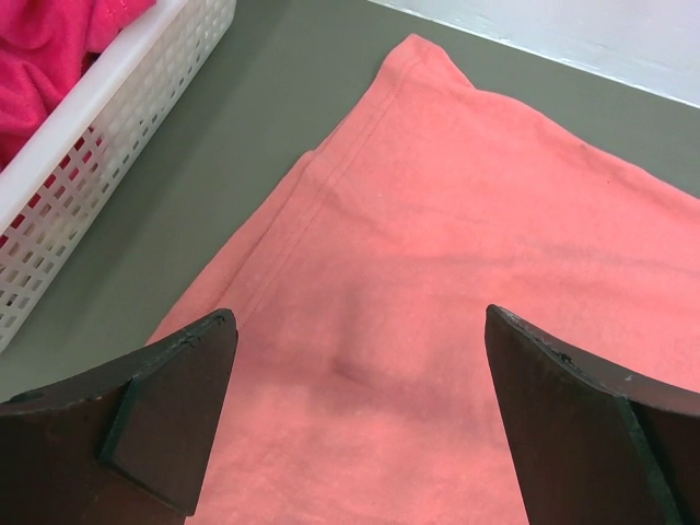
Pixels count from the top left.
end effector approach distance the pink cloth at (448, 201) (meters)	0.13
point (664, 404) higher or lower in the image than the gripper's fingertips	lower
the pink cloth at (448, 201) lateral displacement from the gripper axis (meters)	right: 0.06
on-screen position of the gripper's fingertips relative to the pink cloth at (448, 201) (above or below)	below
